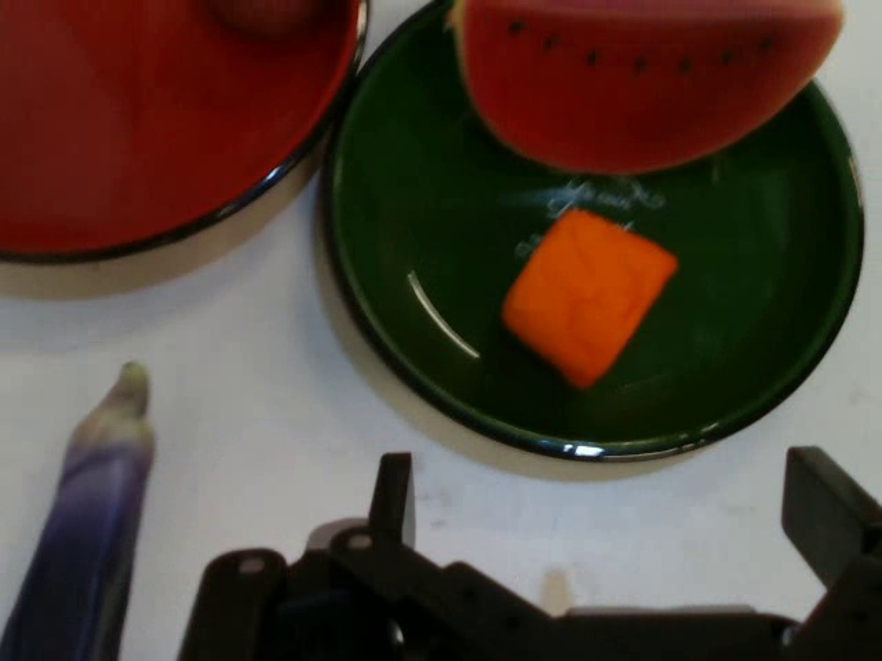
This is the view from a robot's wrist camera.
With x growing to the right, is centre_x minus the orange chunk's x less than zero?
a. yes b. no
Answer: a
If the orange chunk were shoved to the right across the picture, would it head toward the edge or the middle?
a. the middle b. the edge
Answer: b
